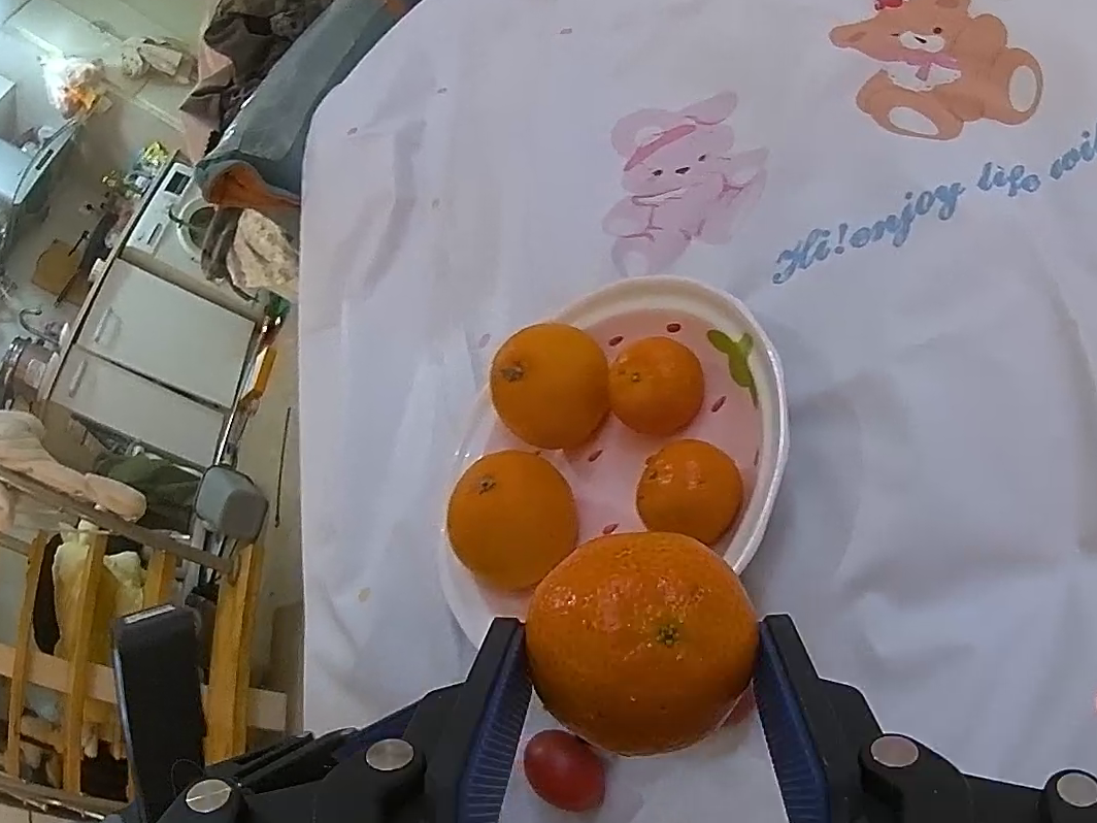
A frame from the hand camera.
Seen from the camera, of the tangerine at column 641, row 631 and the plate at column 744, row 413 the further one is the plate.
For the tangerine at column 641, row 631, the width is 4 cm.
